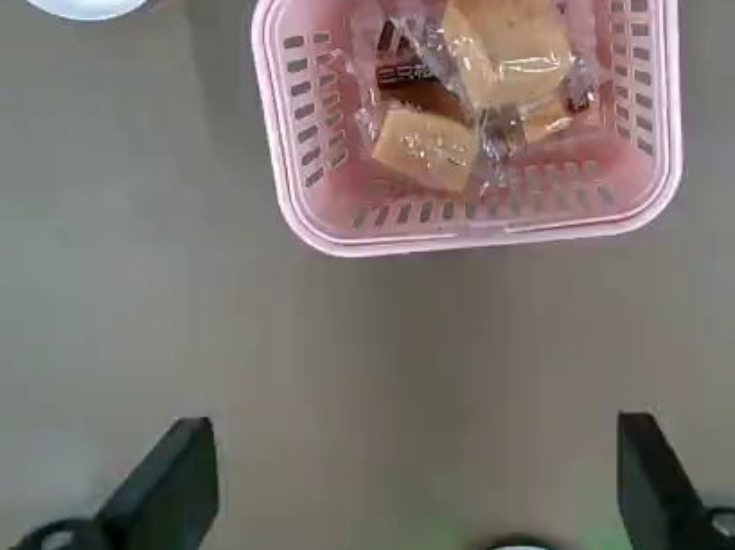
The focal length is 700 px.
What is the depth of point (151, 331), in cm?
67.9
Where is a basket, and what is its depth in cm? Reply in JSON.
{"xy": [469, 216], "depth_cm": 51.1}
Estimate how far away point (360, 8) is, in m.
0.60
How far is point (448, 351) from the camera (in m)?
0.67
